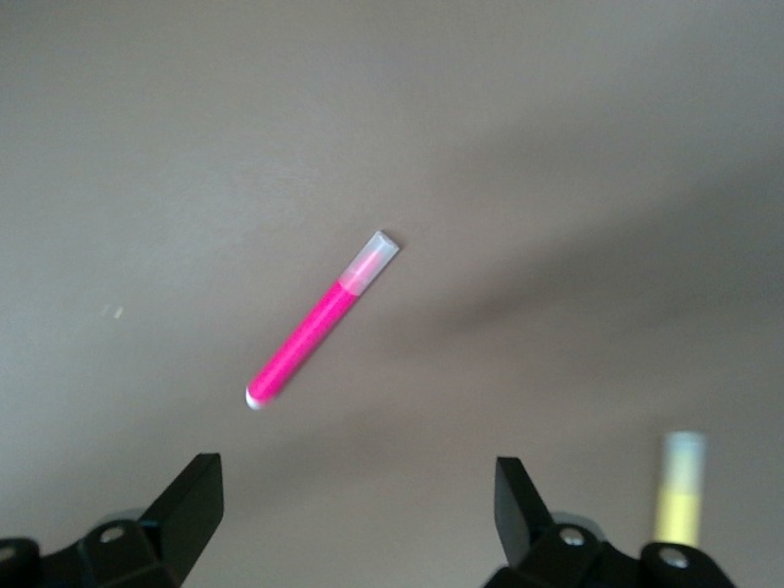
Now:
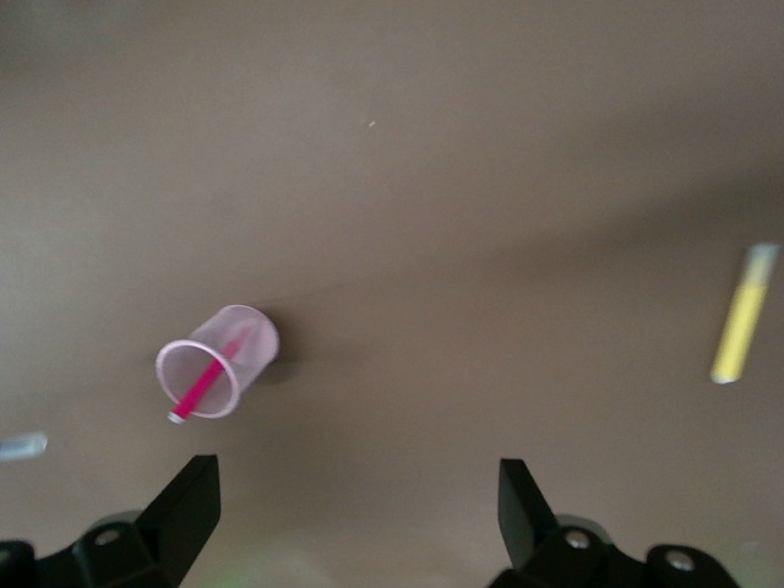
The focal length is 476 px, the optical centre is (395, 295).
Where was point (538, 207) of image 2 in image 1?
[371, 416]
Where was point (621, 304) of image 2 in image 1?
hidden
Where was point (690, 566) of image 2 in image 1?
on the gripper
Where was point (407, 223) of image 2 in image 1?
[196, 446]
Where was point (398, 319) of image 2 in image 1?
[210, 570]
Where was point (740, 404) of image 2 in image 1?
out of view
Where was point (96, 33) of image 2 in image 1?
out of view
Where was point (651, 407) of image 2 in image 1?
out of view
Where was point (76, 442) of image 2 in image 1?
out of view
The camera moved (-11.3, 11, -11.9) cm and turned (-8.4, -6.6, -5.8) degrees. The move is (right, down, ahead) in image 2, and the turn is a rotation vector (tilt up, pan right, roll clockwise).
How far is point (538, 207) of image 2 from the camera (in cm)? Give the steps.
Match in image 1: (371, 416)
Lens distortion: small
Corrected for the turn = (371, 416) rotated by (8.4, 6.6, 5.8) degrees = (417, 344)
Shift in y = 344 - 207 = 137 px
Pixels from centre = 344 - 295 = 49 px
Depth = (focal length · move down - pixels from centre · move ahead) / shift = (476 · 11 - 49 · (-11.9)) / 137 = (5236 - (-583.1)) / 137 = 5819.1 / 137 = 42.5 cm
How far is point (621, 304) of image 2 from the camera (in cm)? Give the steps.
Match in image 1: hidden, so can't triangulate
Depth by eye ≈ 44.1 cm
